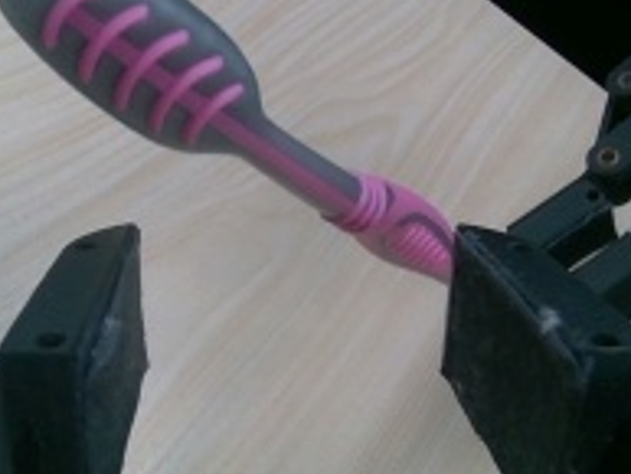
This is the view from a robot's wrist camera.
Seen from the camera, the spot at (272, 269) lies at a depth of 268 mm.
The distance from the camera to the spot at (295, 390) is 241 mm.
The pink-grey plastic toothbrush seen at (191, 102) appears at a camera distance of 69 mm.
The spot at (616, 161) is more remote from the camera than the spot at (37, 449) by 116 mm.
